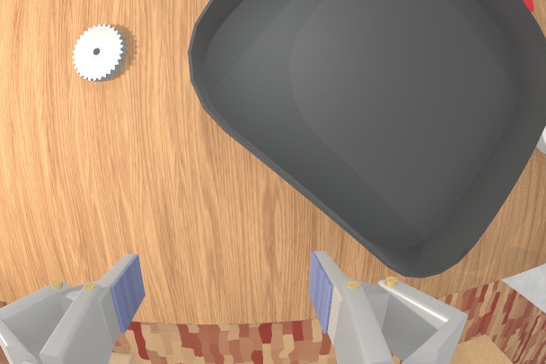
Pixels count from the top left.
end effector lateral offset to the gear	Left 4.7 in
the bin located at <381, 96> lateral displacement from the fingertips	Right 5.1 in
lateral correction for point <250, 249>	Right
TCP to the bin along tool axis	4.8 in
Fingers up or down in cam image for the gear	Up
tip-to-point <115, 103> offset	Left 4.1 in, up 3.5 in, forward 5.2 in
